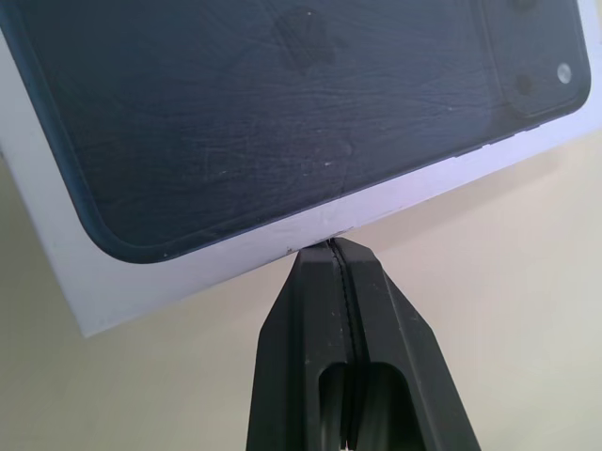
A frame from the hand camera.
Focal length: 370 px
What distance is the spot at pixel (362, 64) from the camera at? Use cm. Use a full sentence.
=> The spot at pixel (362, 64) appears at a camera distance of 9.6 centimetres.
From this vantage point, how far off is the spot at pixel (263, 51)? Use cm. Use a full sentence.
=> The spot at pixel (263, 51) appears at a camera distance of 8.9 centimetres.
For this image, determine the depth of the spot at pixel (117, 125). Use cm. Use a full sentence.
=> The spot at pixel (117, 125) is at a depth of 8.0 centimetres.
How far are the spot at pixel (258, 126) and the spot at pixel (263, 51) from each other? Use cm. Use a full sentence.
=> The direct distance between the spot at pixel (258, 126) and the spot at pixel (263, 51) works out to 1.8 centimetres.
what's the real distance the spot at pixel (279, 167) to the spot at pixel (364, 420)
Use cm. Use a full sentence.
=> The estimated distance from the spot at pixel (364, 420) to the spot at pixel (279, 167) is 5.7 centimetres.
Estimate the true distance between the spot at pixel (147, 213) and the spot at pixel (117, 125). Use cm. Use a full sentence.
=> The spot at pixel (117, 125) lies at a distance from the spot at pixel (147, 213) of about 2.0 centimetres.
